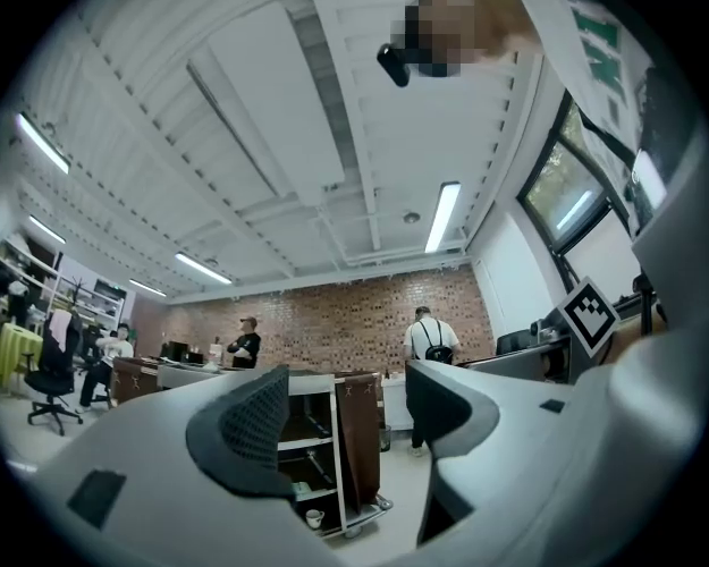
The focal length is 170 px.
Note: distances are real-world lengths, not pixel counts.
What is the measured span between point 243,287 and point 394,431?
162.31 inches

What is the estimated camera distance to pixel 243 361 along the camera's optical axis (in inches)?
79.80

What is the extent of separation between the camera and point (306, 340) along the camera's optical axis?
2993 millimetres

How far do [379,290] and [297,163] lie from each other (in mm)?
2366

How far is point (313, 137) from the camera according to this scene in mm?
1038

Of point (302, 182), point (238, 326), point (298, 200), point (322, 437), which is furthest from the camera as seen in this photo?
point (238, 326)

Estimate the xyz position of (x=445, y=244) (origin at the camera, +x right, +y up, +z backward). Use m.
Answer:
(1.525, 0.654, -2.644)

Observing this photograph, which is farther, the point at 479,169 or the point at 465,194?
the point at 465,194

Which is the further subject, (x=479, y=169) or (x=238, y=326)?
(x=238, y=326)

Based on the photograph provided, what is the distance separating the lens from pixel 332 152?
46.25 inches

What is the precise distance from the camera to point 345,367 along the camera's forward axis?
2687 mm

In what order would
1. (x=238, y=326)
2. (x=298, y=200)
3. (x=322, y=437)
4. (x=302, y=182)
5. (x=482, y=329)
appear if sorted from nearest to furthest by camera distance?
1. (x=322, y=437)
2. (x=302, y=182)
3. (x=298, y=200)
4. (x=482, y=329)
5. (x=238, y=326)

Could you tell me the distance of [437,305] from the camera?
276.7 centimetres

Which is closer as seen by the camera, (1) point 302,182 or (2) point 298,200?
(1) point 302,182

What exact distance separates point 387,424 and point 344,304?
6.597 ft

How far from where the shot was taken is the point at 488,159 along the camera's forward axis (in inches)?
57.93

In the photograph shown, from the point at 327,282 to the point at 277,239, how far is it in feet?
4.054

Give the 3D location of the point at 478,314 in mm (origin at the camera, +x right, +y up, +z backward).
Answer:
(2124, -547, -2564)

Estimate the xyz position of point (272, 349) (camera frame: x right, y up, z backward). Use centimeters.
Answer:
(-159.3, -130.6, -305.7)

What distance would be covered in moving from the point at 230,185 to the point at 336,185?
1273 mm

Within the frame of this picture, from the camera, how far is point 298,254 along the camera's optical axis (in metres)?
3.155

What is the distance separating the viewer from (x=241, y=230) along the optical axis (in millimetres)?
2107

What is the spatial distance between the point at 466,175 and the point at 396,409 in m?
3.064
